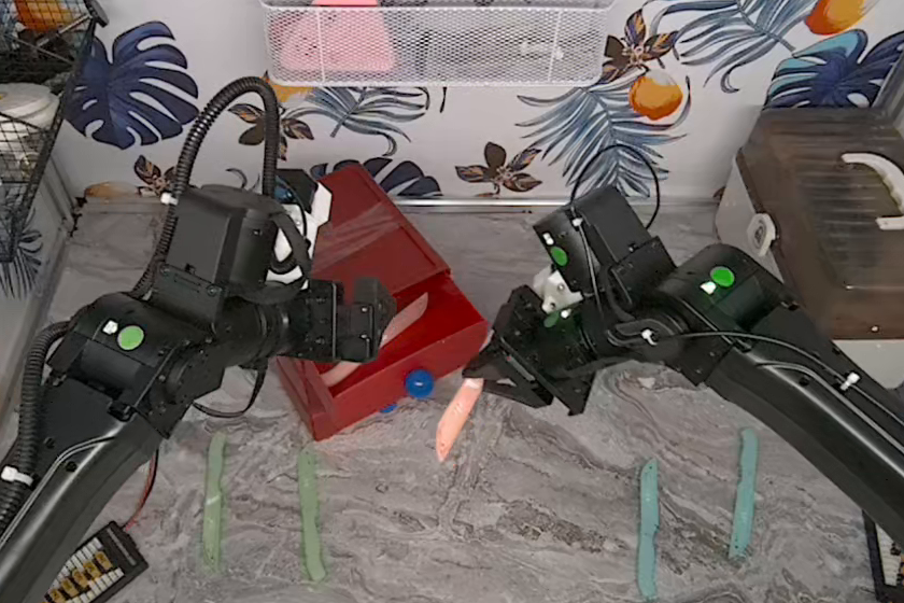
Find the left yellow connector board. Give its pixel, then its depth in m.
(129, 561), 0.876 m
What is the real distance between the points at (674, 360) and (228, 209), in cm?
29.9
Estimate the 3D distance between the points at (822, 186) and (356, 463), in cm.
70.4
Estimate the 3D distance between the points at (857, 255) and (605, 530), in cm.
44.9
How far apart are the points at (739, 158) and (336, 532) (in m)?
0.74
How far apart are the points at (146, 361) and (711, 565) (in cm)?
70.1
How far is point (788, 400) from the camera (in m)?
0.48
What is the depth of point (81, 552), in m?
0.89
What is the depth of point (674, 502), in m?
0.94
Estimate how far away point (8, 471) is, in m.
0.42
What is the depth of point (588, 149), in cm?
120.2
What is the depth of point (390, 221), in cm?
91.8
